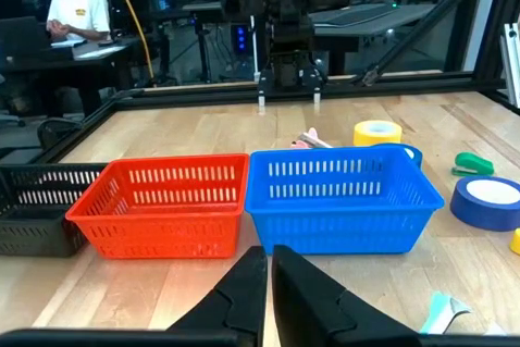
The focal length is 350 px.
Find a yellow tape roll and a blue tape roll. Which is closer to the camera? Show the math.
Yellow tape roll: at (374, 132), depth: about 44.1 cm
Blue tape roll: at (490, 201), depth: about 32.4 cm
Compare the depths: 32.4 < 44.1
Closer to the camera: blue tape roll
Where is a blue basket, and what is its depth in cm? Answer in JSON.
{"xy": [350, 213], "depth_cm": 27.8}
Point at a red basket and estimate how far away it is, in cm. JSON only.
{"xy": [190, 190], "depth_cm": 39.4}
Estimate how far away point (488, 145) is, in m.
0.470
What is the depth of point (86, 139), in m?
0.620
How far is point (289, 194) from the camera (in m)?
0.389
